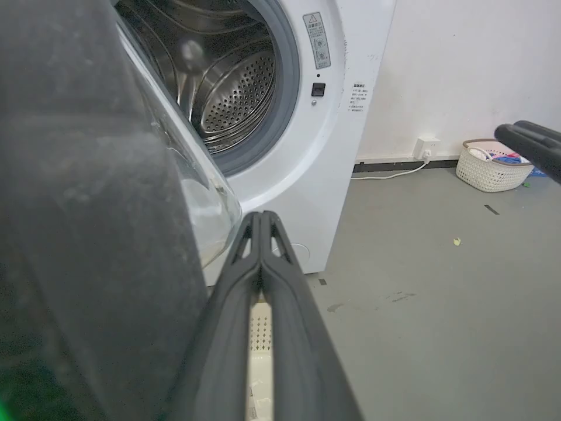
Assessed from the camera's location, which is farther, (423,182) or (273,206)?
(423,182)

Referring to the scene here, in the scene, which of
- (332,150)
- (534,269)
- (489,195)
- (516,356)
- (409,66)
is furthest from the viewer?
(489,195)

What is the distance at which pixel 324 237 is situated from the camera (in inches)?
26.44

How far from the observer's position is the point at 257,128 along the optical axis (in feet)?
1.695

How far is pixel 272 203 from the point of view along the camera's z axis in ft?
1.863

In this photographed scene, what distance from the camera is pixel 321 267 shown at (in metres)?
0.741

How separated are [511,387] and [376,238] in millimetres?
468

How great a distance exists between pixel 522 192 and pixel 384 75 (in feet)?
2.699

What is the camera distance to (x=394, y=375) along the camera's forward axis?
0.588 meters

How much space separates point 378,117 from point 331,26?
30.60 inches

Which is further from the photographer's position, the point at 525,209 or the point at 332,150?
the point at 525,209

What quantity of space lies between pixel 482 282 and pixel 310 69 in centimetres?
76.4

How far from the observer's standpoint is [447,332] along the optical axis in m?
0.679

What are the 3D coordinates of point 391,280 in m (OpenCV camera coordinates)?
(0.298, 0.192, 0.795)

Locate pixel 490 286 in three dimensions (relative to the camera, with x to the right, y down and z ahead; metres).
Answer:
(0.579, 0.212, 0.804)

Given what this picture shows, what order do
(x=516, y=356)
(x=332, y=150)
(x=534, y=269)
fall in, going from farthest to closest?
(x=534, y=269) → (x=516, y=356) → (x=332, y=150)

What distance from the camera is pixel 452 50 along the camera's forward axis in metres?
1.033

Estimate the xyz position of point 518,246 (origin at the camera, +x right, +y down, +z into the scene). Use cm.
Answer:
(78.4, 11.9, 95.5)

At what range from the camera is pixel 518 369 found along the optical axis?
2.025 ft

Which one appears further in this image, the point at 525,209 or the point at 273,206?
the point at 525,209

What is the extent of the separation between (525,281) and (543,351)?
0.233 meters

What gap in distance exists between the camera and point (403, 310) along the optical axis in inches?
28.25

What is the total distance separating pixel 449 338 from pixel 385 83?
0.855 metres
